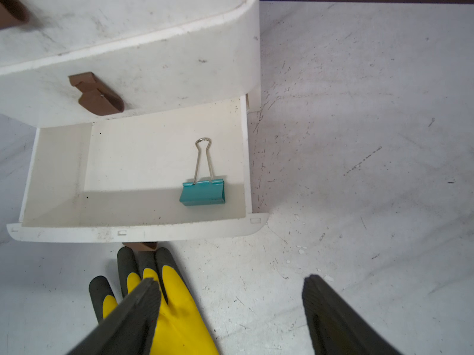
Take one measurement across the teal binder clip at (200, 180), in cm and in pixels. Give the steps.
Physical size ≈ 8.3 cm
Edges: (198, 139), (202, 204)
Size in pixels = √((202 - 198)² + (204 - 139)²) = 65 px
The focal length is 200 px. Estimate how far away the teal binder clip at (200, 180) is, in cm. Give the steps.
Distance from the camera = focal length × physical size / size in pixels = 200 × 8.3 / 65 = 25.5 cm
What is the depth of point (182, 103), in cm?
19.5
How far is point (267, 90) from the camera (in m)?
0.28
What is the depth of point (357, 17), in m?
0.28
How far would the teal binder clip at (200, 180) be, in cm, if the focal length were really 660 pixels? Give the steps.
Distance from the camera = focal length × physical size / size in pixels = 660 × 8.3 / 65 = 84.3 cm
